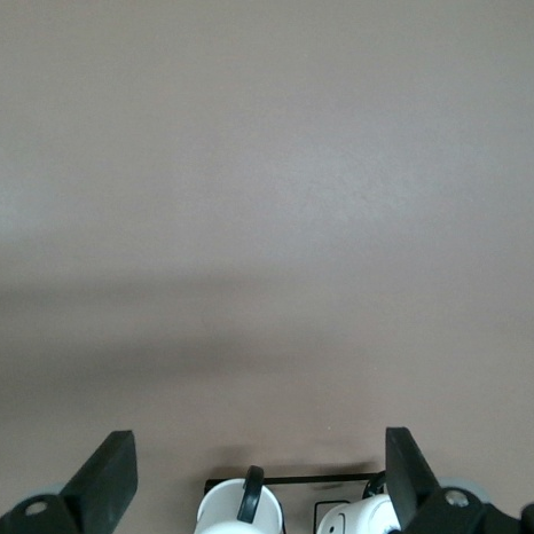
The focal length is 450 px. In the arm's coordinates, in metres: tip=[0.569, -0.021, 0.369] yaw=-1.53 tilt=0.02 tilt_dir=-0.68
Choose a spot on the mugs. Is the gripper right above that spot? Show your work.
Mugs: at (243, 521)
Where the gripper would land: (273, 295)
Gap right in the picture ≈ -0.029 m
Gap up in the picture ≈ -0.198 m
Picture right, in the arm's axes = (cos(yaw), sin(yaw)) = (cos(-1.53), sin(-1.53)) = (0.041, -0.999)
Picture up, in the arm's axes = (-sin(yaw), cos(yaw)) = (0.999, 0.041)
Move = gap right × picture right + gap up × picture up = -0.029 × (0.041, -0.999) + (-0.198) × (0.999, 0.041) = (-0.199, 0.021) m
New position = tip + move = (0.569, -0.021) + (-0.199, 0.021) = (0.370, 0.000) m
Distance to move = √((-0.199)² + 0.021²) = 0.200 m
Lined up (within 0.02 m)? 0.200 ≥ 0.02, so no
